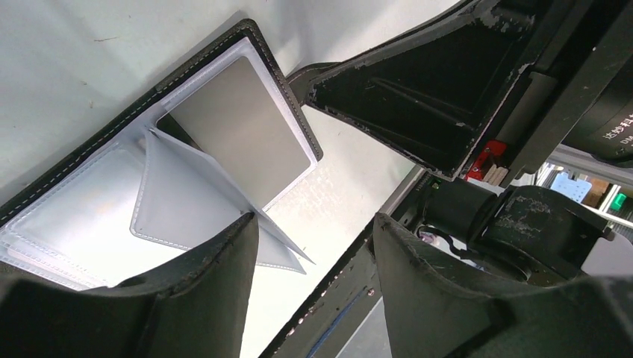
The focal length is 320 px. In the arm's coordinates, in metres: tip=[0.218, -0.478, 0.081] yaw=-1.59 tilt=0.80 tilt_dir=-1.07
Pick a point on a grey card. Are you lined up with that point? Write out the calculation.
Grey card: at (242, 127)
Spot straight below the gripper: (248, 173)
Gap right in the image ≈ -0.001 m
Gap up in the image ≈ 0.029 m
Image right, in the arm's axes = (cos(yaw), sin(yaw)) = (cos(-1.59), sin(-1.59)) = (-0.019, -1.000)
Image up, in the arm's axes = (-sin(yaw), cos(yaw)) = (1.000, -0.019)
Move = gap right × image right + gap up × image up = -0.001 × (-0.019, -1.000) + 0.029 × (1.000, -0.019) = (0.029, 0.000) m
Target = tip + move = (0.218, -0.478) + (0.029, 0.000) = (0.247, -0.478) m
Length of the move = √(0.029² + 0.000²) = 0.029 m
Lined up (within 0.02 m)? 0.029 ≥ 0.02, so no
